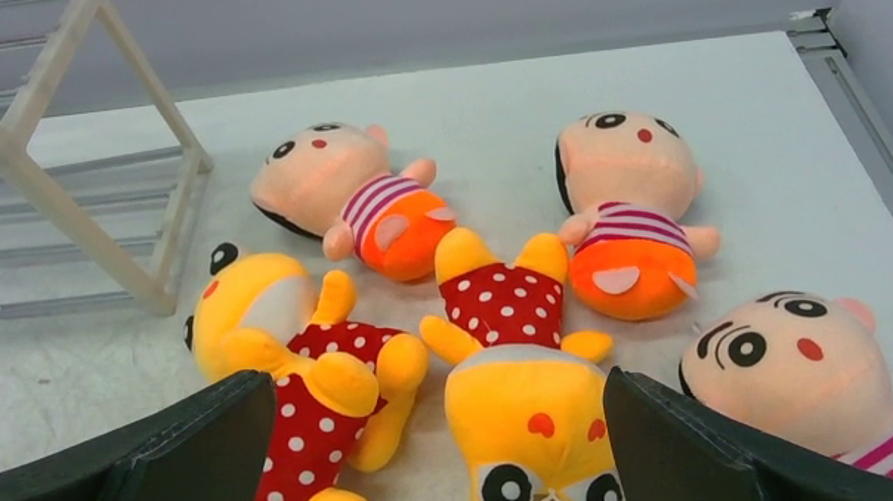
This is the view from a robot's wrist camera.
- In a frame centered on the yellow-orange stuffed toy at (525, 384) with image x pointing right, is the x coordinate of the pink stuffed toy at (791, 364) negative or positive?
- Positive
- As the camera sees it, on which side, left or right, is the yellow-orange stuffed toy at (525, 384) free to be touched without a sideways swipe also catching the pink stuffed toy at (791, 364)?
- Left
